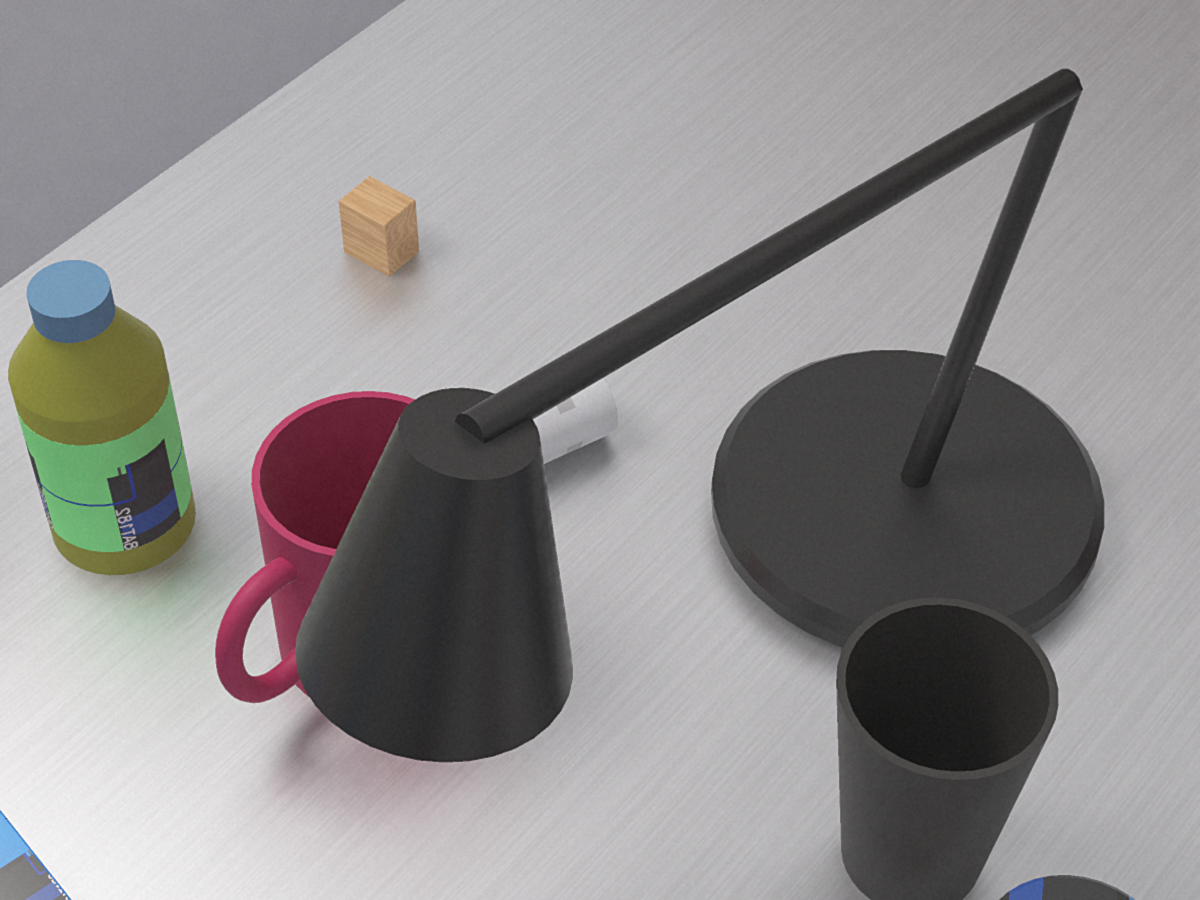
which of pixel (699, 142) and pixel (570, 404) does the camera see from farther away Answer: pixel (699, 142)
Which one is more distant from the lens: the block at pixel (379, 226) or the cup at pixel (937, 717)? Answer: the block
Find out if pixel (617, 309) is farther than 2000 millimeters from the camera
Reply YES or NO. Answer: NO
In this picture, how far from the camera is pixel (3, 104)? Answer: 1210 millimeters
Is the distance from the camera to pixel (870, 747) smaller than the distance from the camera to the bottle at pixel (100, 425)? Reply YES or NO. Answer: YES
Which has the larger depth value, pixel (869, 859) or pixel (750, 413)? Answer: pixel (750, 413)
